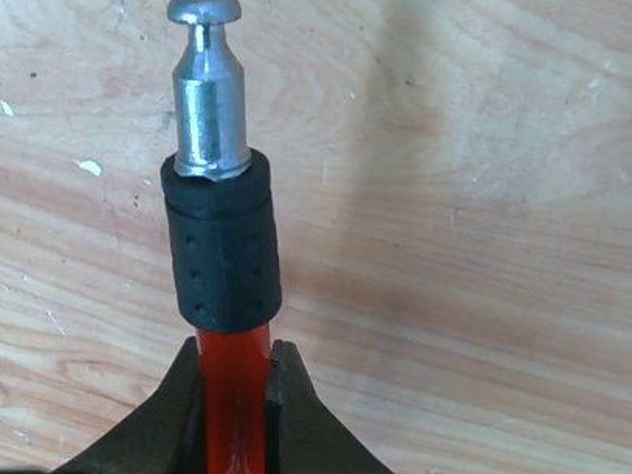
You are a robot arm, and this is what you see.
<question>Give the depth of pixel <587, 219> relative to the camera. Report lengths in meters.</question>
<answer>I'd estimate 0.160 m.</answer>
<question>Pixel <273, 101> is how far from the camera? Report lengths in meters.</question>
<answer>0.161 m.</answer>
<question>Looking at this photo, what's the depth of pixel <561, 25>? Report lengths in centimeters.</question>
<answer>Maybe 14.8 cm.</answer>
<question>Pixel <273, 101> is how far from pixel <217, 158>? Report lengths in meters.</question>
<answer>That's roughly 0.065 m.</answer>
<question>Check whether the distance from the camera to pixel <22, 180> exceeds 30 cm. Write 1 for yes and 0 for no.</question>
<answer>0</answer>
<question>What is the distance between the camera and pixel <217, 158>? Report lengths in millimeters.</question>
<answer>About 99 mm.</answer>
